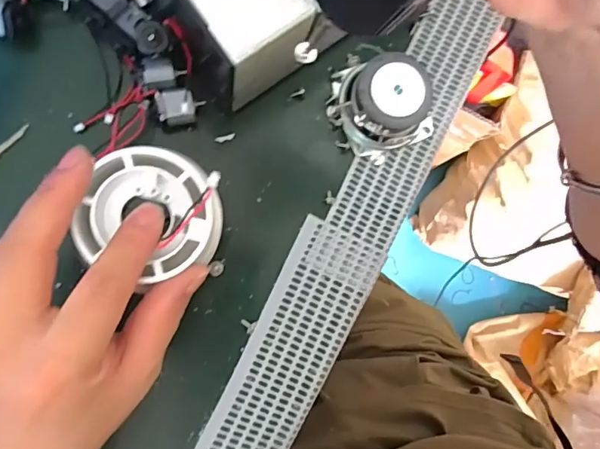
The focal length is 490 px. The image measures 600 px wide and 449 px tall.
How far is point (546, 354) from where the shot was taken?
1.033 m

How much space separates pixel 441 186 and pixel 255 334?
80.8cm

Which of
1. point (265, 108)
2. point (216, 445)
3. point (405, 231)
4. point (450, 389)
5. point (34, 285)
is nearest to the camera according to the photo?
point (34, 285)

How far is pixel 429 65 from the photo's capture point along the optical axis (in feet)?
1.033

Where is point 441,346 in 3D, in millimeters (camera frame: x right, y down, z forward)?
(139, 120, 466)

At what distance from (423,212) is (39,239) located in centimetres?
93.1

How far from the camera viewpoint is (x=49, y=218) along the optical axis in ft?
0.578

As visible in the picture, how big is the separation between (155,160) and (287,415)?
16.8 cm

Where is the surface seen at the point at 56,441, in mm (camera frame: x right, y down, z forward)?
(-90, 81, 178)

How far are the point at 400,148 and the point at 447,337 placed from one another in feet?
0.836

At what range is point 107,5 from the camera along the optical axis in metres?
0.266

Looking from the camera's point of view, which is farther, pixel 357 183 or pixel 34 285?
pixel 357 183

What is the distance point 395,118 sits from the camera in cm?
27.7

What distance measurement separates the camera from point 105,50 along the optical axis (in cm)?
27.8

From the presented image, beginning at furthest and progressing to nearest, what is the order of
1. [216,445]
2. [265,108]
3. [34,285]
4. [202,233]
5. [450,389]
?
[450,389]
[265,108]
[216,445]
[202,233]
[34,285]

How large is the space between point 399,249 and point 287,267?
2.632ft

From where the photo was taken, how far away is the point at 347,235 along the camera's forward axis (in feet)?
0.970

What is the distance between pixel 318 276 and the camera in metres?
0.291

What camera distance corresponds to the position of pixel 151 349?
200 millimetres

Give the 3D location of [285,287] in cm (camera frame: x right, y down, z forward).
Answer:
(-0.8, 3.8, 28.8)

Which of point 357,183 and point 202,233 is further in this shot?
point 357,183

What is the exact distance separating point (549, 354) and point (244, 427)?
37.51 inches
